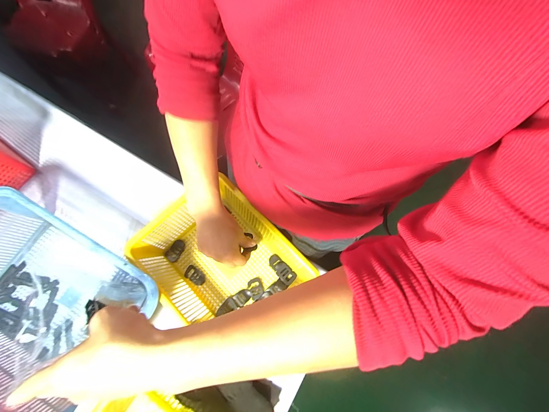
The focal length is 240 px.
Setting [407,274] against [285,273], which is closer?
[407,274]

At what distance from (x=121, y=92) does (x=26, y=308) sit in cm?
141.2

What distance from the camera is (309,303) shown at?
160 mm

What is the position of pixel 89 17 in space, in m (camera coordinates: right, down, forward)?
(-0.800, -0.814, 1.021)

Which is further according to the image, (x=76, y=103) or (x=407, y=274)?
(x=76, y=103)

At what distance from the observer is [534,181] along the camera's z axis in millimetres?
102

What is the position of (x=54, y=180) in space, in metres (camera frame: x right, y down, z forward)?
(-0.464, -0.053, 0.499)

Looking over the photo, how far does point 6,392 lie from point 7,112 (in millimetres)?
580

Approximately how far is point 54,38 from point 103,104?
31.5 centimetres

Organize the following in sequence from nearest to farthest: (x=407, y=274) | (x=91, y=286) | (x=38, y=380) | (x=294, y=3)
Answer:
(x=294, y=3), (x=407, y=274), (x=38, y=380), (x=91, y=286)

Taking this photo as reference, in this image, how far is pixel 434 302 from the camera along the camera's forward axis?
5.40 inches

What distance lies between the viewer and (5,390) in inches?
14.02

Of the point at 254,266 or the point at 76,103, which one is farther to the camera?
the point at 76,103

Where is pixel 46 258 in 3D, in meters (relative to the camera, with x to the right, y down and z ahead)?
(-0.450, 0.104, 0.466)

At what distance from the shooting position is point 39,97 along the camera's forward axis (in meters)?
0.542

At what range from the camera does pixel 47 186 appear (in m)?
0.499

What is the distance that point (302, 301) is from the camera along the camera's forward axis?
0.163 metres

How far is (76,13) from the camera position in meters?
1.046

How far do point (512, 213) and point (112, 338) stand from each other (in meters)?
0.253

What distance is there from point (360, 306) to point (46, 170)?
0.669m

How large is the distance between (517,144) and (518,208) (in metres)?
0.031

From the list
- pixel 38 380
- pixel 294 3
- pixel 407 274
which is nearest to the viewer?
pixel 294 3

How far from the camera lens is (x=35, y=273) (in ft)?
1.483
